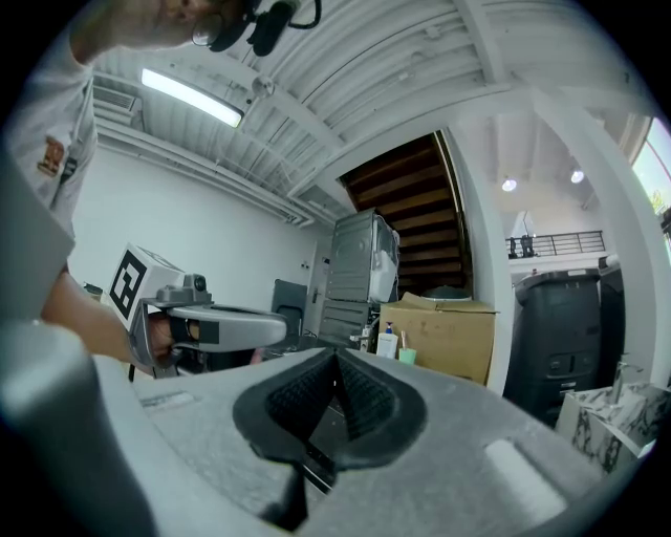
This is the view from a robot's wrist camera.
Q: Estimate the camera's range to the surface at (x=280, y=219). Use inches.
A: 109.6 in
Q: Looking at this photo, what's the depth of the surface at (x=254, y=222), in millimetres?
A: 2416 mm
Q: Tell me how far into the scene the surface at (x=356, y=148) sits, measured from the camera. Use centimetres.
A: 147.8 cm
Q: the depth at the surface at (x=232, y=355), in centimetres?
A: 13.4 cm
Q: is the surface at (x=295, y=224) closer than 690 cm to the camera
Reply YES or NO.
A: YES
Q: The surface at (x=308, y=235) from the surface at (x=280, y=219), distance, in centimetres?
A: 67.8 cm
